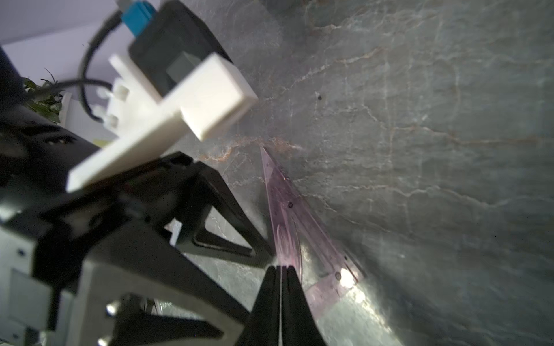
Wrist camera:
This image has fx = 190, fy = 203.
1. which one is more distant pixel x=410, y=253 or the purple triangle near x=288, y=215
That would be the purple triangle near x=288, y=215.
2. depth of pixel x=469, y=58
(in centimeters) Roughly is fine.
Maybe 9 centimeters.
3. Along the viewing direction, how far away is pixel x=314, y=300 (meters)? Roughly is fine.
It's 0.13 meters away.
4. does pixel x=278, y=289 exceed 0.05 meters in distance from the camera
yes
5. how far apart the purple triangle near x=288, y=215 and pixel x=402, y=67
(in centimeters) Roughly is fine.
It comes to 11 centimeters.
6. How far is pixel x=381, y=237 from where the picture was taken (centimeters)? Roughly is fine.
Depth: 10 centimeters.
